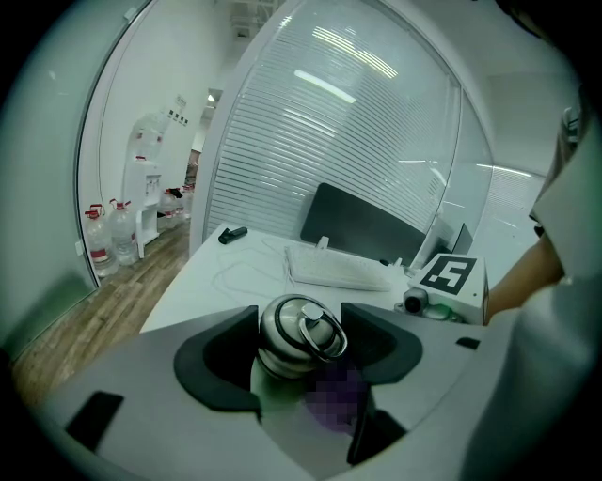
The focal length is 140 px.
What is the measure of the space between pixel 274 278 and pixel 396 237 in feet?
2.25

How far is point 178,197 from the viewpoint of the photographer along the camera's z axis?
5.310ft

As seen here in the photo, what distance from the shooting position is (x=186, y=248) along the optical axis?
4.653 feet

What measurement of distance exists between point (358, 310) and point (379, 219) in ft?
2.05

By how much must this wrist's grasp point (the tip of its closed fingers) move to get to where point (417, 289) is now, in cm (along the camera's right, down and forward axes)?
(12.1, 0.4, 1.5)

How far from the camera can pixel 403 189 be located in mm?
647

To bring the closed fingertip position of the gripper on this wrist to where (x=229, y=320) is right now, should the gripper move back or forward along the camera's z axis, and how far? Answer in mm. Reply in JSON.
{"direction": "back", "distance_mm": 35}

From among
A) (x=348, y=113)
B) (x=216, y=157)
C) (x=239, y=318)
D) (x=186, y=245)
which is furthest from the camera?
(x=186, y=245)

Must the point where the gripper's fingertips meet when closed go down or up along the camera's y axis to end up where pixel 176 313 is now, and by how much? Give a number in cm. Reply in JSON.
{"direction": "down", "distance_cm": 5.7}

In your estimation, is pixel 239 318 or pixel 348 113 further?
pixel 348 113

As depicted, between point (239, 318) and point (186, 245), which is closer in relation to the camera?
point (239, 318)

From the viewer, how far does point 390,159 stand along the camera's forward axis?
569 mm

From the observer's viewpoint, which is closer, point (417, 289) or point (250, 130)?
point (417, 289)

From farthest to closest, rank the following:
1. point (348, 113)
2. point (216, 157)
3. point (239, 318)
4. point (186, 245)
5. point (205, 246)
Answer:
point (186, 245)
point (348, 113)
point (216, 157)
point (205, 246)
point (239, 318)

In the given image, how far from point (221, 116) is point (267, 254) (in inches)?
19.15

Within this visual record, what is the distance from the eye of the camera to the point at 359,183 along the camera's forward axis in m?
0.59

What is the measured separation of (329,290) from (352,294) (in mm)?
71

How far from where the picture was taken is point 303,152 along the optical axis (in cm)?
49.1

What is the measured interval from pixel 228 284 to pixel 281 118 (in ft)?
1.83

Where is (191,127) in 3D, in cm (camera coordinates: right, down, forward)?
(-169.6, -174.2, 154.7)

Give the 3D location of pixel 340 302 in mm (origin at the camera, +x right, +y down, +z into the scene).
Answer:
(95, 152, 315)

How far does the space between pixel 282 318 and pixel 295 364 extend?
3.4 cm

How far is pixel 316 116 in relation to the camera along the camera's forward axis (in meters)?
0.44

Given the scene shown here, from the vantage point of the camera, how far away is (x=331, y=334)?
0.296 ft

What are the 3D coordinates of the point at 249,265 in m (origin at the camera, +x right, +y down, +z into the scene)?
(-0.122, 0.066, 0.331)

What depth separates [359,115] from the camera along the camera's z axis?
18.27 inches

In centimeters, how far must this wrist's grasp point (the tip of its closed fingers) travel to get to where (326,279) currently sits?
25.0
